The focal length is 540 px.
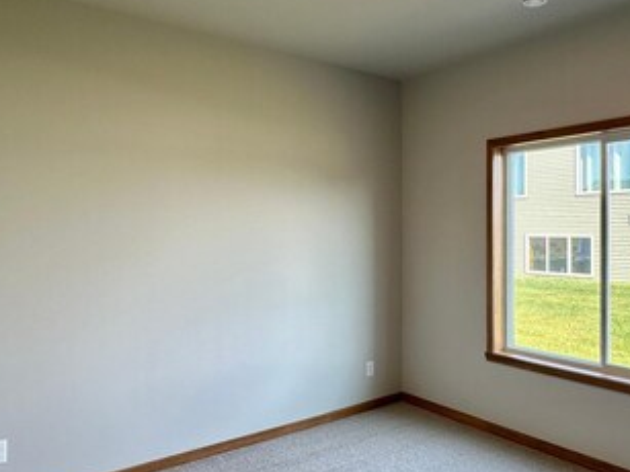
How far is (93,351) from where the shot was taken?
3124 mm

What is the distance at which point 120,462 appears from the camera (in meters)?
3.19

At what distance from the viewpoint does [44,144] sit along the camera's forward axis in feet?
9.85

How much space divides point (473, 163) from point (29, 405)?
297 centimetres

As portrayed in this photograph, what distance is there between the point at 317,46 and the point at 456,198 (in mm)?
1434

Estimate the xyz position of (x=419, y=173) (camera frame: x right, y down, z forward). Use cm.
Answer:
(86, -49, 417)

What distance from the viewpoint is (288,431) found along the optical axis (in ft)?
12.3

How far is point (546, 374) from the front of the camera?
126 inches

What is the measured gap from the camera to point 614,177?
9.49 feet

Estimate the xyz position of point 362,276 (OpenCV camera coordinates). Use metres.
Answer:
(0.40, 0.31, 4.17)

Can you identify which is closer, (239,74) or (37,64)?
(37,64)

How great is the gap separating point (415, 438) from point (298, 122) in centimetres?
231

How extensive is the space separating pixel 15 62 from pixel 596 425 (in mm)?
3653

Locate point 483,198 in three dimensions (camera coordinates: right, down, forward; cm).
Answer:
(120, -26, 363)

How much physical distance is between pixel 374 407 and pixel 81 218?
2.48 m

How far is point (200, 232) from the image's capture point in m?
3.47

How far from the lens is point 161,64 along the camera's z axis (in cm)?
332

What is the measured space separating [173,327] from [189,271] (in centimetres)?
34

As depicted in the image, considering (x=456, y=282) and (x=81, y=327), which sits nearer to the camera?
(x=81, y=327)

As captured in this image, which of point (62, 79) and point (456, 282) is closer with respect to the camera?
point (62, 79)

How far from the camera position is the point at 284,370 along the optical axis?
379cm
